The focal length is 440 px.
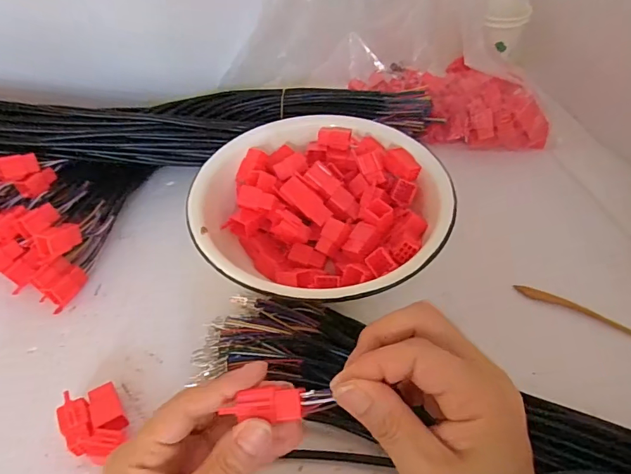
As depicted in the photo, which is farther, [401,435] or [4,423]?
[4,423]

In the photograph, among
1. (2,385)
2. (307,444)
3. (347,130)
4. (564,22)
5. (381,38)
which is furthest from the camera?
(564,22)

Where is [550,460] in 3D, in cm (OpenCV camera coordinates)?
(13.8, 13.1, 26.0)

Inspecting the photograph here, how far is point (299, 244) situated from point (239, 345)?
0.367 ft

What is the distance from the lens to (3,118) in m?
0.430

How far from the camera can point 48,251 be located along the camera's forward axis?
1.171ft

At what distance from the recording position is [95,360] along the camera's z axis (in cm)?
34.3

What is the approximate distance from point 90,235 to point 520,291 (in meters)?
0.380

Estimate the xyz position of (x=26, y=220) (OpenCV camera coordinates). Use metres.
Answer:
(-0.244, -0.014, 0.374)

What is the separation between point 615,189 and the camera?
1.444 ft

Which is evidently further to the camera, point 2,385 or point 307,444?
point 2,385

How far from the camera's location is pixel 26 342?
35.5cm

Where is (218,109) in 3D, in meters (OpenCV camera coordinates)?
(-0.112, -0.148, 0.515)

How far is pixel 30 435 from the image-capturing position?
11.89 inches

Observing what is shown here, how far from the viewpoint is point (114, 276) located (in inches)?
15.62

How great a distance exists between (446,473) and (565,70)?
0.616 metres

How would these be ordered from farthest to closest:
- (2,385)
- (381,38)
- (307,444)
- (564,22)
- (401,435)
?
(564,22)
(381,38)
(2,385)
(307,444)
(401,435)

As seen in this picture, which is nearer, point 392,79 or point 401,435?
point 401,435

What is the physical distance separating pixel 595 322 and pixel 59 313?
0.435 meters

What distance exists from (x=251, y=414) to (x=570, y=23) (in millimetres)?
640

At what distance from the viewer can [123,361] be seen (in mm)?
342

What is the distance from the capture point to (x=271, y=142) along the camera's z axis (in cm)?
43.2

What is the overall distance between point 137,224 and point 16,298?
0.119 m
